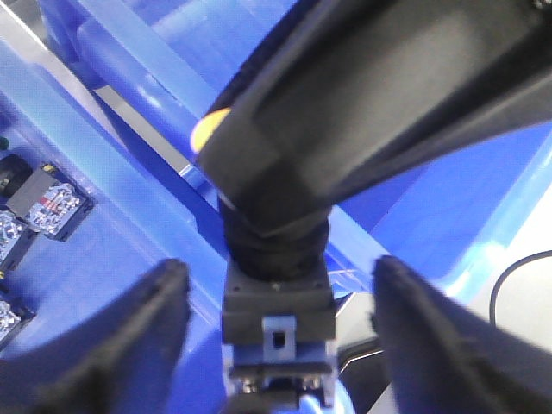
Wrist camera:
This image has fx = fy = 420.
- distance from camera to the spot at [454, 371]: 3.1 in
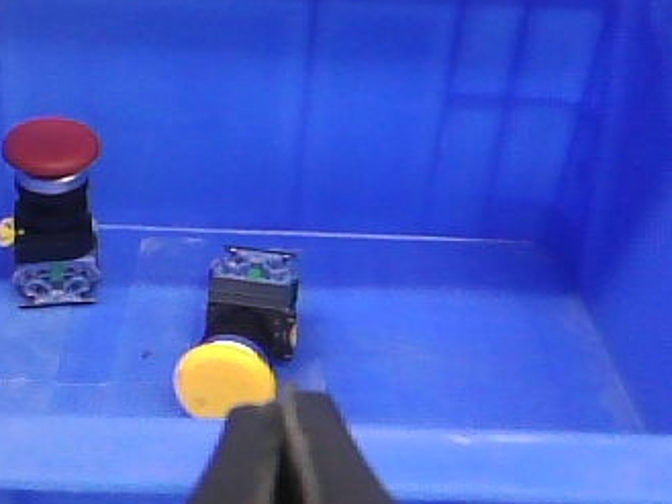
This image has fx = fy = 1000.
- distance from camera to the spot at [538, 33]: 16.7 in
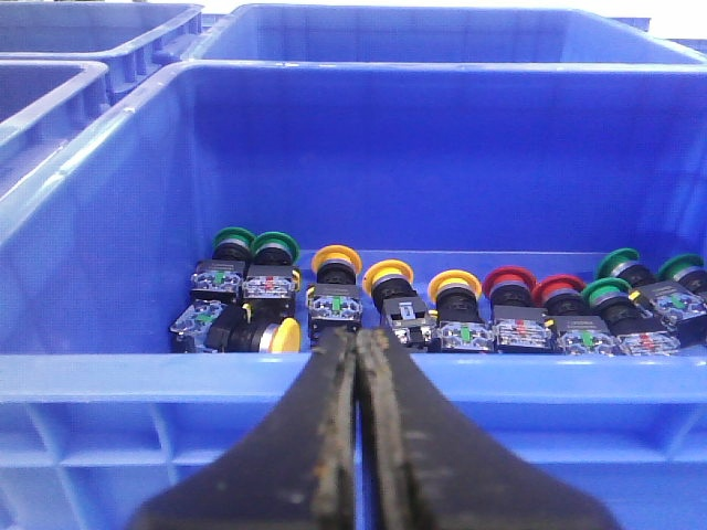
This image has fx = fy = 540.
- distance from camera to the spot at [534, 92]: 15.8 in
